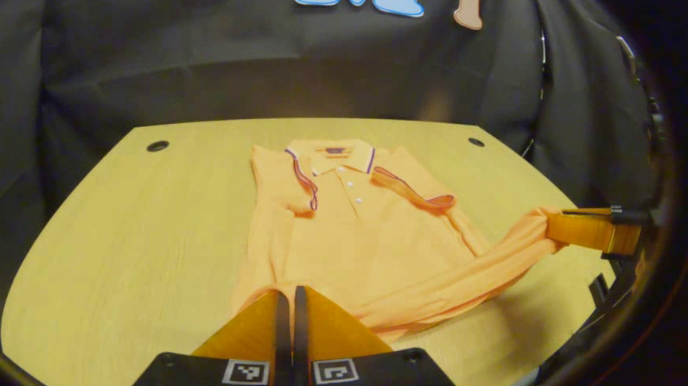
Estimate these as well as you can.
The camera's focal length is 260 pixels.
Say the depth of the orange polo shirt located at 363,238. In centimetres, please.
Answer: 34 centimetres.
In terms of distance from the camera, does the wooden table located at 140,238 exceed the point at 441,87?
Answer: Nope.
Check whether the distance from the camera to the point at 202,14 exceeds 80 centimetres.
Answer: Nope.
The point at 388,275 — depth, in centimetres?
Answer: 29 centimetres.
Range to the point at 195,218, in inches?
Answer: 13 inches.
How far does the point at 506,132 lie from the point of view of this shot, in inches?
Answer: 34 inches.
